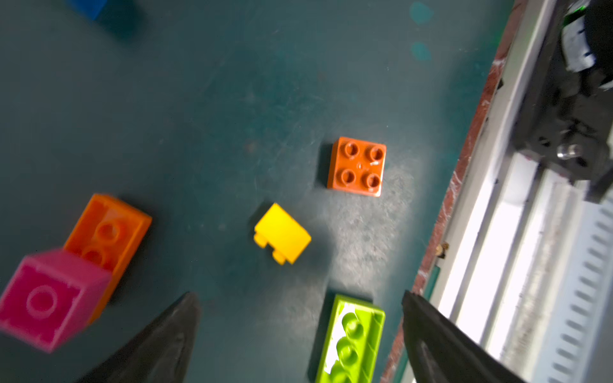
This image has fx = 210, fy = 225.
For point (492, 35) and point (52, 289), whose distance to the camera is larger?
point (492, 35)
How much distance separates the camera from point (362, 234)? (in centimetres)
15.2cm
What's the camera's distance to point (308, 356)? (in centimetres)
14.5cm
For this photo, is point (446, 327) or point (134, 120) closer to the camera?
point (446, 327)
Measure how far point (492, 35) and point (134, 120) are from each other. (in centimetres)
27.0cm
